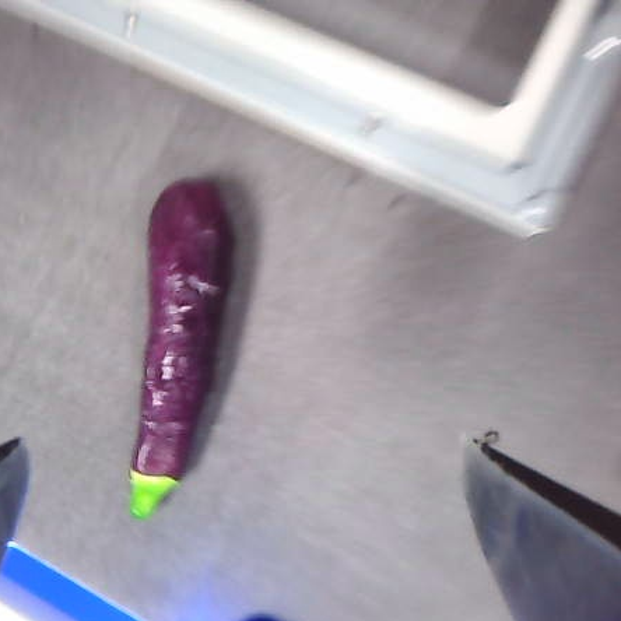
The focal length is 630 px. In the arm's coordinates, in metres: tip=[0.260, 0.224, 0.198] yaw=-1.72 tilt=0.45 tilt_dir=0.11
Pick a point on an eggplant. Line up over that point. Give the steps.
Eggplant: at (190, 234)
Going straight down, the gripper lands at: (295, 409)
Gap right in the picture ≈ -0.048 m
Gap up in the picture ≈ 0.083 m
Picture right, in the arm's axes = (cos(yaw), sin(yaw)) = (cos(-1.72), sin(-1.72)) = (-0.149, -0.989)
Picture up, in the arm's axes = (-sin(yaw), cos(yaw)) = (0.989, -0.149)
Move = gap right × picture right + gap up × picture up = -0.048 × (-0.149, -0.989) + 0.083 × (0.989, -0.149) = (0.089, 0.035) m
Goal = tip + move = (0.260, 0.224) + (0.089, 0.035) = (0.349, 0.259) m
Length of the move = √(0.089² + 0.035²) = 0.096 m
Lined up before moving (within 0.02 m)? 0.096 ≥ 0.02, so no
